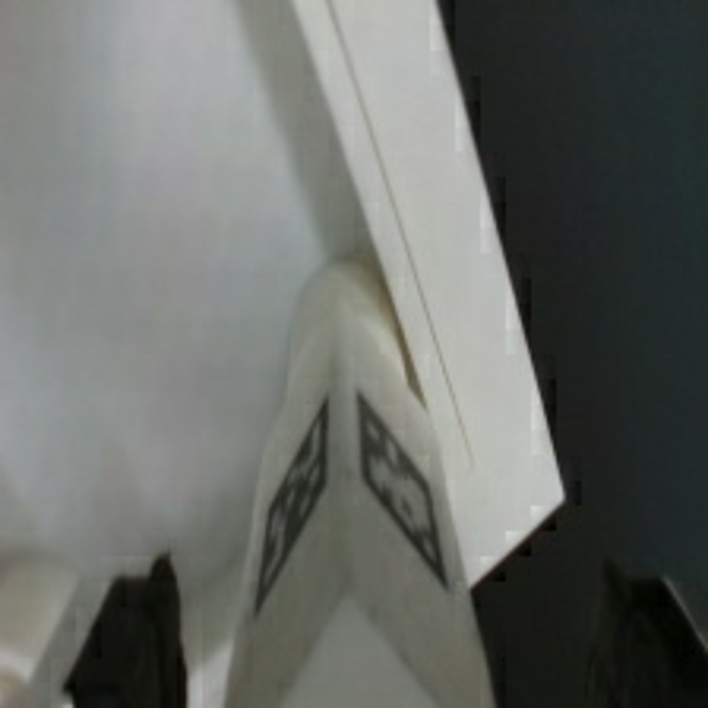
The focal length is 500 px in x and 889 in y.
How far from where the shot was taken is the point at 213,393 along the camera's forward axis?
0.16 metres

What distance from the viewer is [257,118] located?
14.3cm

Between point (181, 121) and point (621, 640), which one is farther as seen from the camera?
point (181, 121)

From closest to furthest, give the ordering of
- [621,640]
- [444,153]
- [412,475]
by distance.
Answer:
[621,640] < [412,475] < [444,153]

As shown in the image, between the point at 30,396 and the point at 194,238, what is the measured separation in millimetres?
59

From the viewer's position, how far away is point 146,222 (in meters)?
0.15

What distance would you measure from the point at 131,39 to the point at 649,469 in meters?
0.18

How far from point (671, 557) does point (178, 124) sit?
0.19 metres

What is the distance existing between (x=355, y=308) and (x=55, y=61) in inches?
3.54

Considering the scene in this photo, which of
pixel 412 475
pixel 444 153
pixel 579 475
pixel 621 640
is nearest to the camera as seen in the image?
pixel 621 640

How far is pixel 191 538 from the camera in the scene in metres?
0.17

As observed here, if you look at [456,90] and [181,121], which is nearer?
[456,90]

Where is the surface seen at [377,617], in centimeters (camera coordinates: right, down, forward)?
(0.2, 2.0, 6.6)

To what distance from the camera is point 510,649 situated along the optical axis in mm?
190

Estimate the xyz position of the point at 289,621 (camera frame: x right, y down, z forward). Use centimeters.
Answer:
(-1.0, 2.3, 7.4)

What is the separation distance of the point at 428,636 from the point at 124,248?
11.5cm

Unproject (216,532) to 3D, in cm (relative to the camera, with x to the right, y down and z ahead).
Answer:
(-4.8, 3.5, 16.8)

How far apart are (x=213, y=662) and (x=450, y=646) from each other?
9.4 cm

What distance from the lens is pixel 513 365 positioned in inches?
5.33

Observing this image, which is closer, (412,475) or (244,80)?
(412,475)

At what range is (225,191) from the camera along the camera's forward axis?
0.479 ft

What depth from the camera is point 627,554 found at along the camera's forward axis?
0.606 ft

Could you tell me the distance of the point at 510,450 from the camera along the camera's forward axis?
0.14 metres
